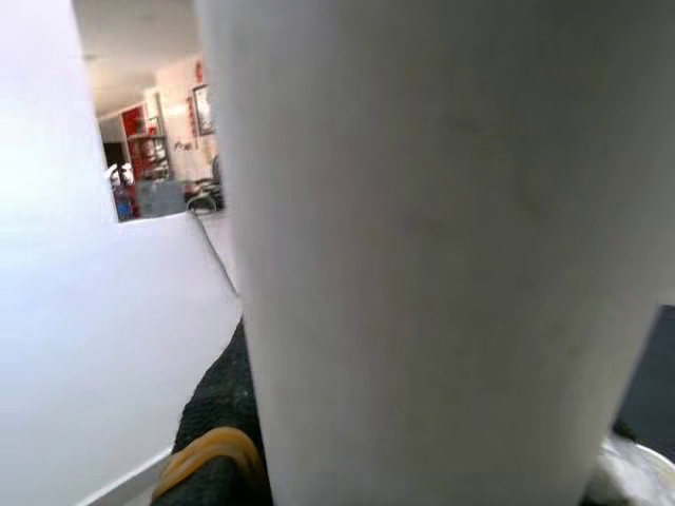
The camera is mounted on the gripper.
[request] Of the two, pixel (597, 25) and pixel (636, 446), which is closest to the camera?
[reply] pixel (597, 25)
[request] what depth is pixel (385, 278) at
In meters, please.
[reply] 0.049 m
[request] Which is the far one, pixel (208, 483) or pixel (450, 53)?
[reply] pixel (208, 483)
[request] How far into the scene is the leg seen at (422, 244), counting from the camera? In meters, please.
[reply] 0.046 m
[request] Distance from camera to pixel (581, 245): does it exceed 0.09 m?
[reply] no
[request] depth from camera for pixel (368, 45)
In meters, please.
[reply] 0.041 m
